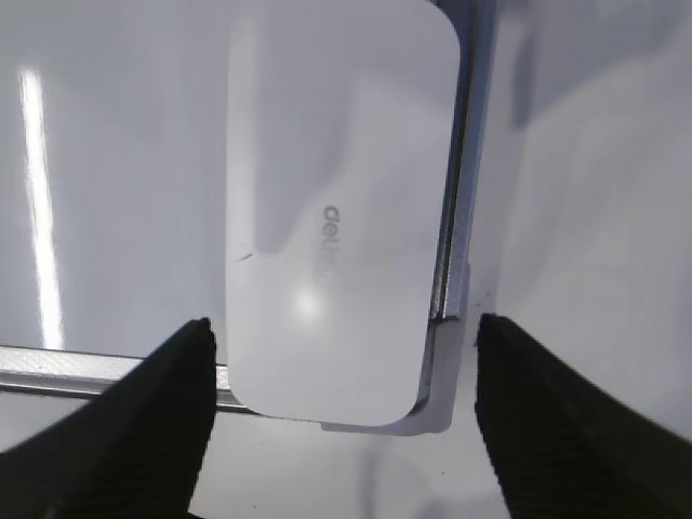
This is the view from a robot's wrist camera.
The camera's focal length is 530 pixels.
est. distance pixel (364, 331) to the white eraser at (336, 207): 40 millimetres
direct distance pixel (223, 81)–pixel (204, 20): 20 millimetres
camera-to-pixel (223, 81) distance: 181 millimetres
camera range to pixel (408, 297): 157 millimetres
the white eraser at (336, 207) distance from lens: 150 millimetres
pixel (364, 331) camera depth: 161 millimetres
